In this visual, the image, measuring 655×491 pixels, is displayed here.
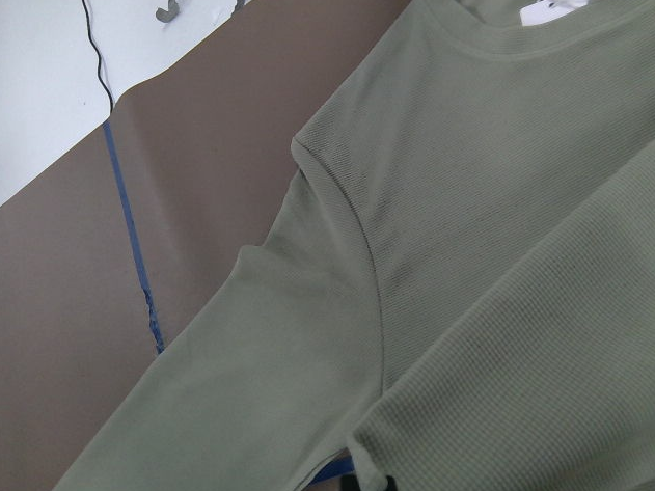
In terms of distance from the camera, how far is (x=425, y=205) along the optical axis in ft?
1.123

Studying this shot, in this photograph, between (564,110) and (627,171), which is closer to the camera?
(627,171)

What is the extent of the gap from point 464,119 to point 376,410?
0.234m

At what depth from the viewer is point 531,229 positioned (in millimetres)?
307

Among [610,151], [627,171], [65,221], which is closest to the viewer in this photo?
[627,171]

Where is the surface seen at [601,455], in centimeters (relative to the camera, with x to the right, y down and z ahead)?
(10.4, 7.9, 18.1)

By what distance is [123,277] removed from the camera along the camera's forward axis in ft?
1.554

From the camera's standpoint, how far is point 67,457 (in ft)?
1.552

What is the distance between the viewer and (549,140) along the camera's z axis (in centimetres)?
31.0

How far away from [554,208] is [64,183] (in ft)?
1.638

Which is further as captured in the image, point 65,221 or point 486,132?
point 65,221

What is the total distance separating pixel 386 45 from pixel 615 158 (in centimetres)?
18.5

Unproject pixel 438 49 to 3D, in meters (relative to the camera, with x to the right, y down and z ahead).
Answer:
(0.082, -0.145, 0.355)

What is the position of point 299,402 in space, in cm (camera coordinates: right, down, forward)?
(-2.1, 11.9, 36.6)

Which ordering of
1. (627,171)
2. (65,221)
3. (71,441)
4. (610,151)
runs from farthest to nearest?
(65,221) > (71,441) > (610,151) > (627,171)

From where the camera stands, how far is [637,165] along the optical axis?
0.229m

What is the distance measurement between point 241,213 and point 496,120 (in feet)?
0.717

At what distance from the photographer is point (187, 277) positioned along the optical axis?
1.429ft

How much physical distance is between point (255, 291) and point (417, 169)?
0.537 feet

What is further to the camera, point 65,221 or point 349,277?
point 65,221

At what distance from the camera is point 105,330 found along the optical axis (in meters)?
0.474

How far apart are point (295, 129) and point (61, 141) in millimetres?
501

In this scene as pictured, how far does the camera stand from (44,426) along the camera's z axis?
495 millimetres
